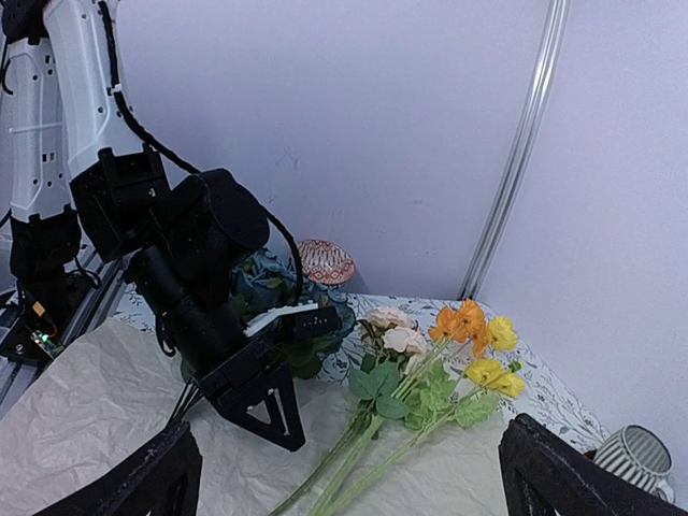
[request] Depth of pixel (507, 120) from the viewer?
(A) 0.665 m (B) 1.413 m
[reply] A
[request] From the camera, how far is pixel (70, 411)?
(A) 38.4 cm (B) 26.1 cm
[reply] B
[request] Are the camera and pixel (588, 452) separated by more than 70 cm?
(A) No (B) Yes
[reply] A
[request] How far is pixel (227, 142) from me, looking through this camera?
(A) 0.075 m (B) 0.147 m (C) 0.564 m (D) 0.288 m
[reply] C
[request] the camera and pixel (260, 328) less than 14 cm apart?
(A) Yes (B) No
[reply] B
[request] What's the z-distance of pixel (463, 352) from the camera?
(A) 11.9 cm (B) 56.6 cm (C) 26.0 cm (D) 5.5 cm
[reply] B
